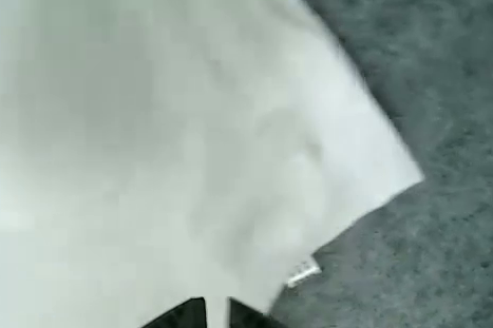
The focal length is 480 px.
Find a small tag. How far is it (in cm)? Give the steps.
Position in the image: (308, 268)
Edge pixels: (287, 279), (317, 263)
Size in the image = sqrt((317 - 287)^2 + (279 - 263)^2) = 34 px
True size: about 1.4 cm
Distance = focal length * true size / size in the image = 480 * 1.4 / 34 = 19.8 cm
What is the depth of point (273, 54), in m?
0.158
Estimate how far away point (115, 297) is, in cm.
19.5
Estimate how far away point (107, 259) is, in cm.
18.7
